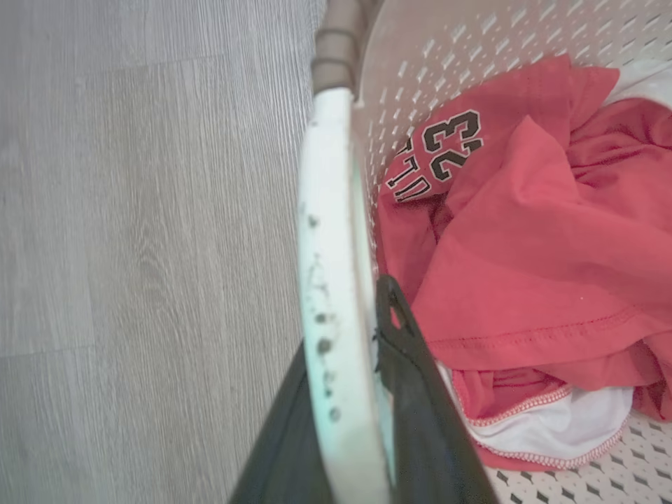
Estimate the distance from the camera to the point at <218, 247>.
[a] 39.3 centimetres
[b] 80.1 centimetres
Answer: [a] 39.3 centimetres
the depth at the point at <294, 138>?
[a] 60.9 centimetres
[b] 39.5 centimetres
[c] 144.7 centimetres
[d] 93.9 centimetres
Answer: [b] 39.5 centimetres
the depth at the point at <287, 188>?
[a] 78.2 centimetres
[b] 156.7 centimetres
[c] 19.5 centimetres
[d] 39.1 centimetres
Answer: [d] 39.1 centimetres
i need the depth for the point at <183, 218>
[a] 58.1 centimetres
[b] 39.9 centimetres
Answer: [b] 39.9 centimetres
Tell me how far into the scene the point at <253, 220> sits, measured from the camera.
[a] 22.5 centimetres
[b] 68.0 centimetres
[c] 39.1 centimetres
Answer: [c] 39.1 centimetres
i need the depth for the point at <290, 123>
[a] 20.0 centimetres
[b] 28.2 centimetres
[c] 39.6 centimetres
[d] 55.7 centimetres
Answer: [c] 39.6 centimetres
